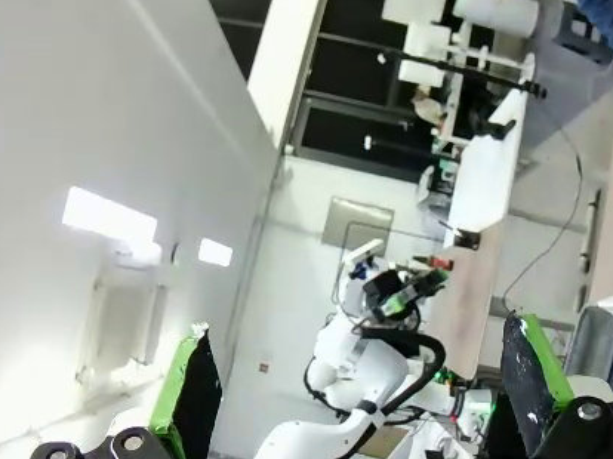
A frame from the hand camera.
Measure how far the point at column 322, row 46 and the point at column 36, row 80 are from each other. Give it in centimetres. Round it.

485 centimetres

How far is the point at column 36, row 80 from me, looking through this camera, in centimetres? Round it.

175 centimetres

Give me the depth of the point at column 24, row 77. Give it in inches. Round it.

66 inches

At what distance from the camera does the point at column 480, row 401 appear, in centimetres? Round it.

185 centimetres

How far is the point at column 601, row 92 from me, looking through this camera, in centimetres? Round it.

317 centimetres

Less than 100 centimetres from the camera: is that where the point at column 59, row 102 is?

no

